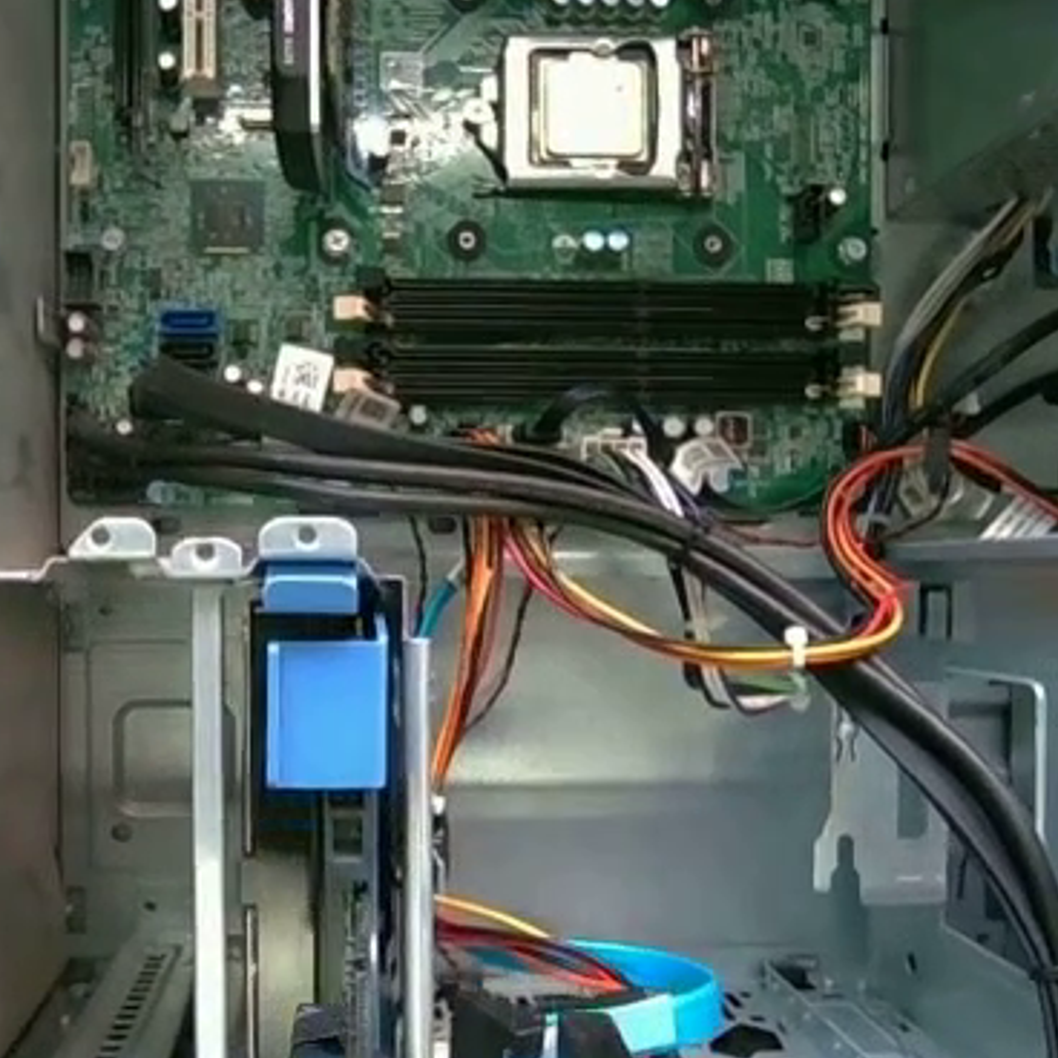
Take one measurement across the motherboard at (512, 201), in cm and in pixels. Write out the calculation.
Actual size: about 24.4 cm
Endpoints: (64, 201), (869, 201)
Size in pixels = 869 - 64 = 805 px
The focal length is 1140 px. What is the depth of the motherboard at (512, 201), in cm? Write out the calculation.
Depth = focal length * actual size / size in pixels = 1140 * 24.4 / 805 = 34.6 cm
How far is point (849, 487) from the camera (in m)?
0.319
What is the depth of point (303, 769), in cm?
20.1
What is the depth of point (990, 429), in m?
0.358
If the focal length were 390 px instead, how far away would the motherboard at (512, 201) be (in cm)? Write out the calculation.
Depth = focal length * actual size / size in pixels = 390 * 24.4 / 805 = 11.8 cm
